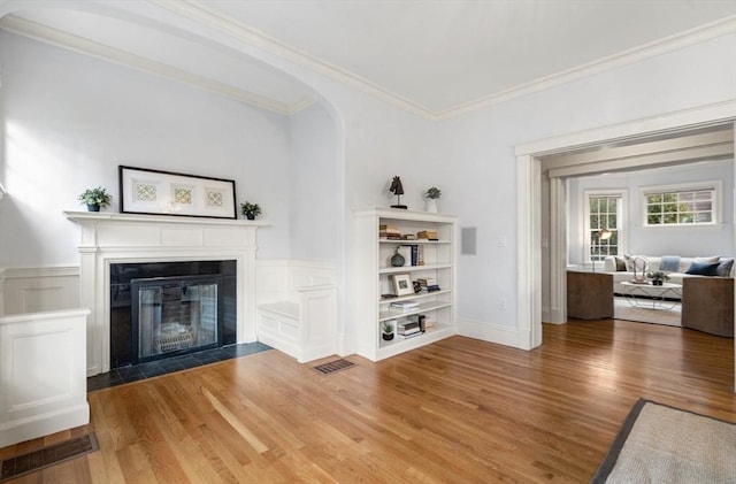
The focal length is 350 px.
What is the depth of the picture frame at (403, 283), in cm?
393.9
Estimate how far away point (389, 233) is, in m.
3.68
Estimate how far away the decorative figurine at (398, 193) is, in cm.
381.1
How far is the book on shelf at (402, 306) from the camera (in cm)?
389.8
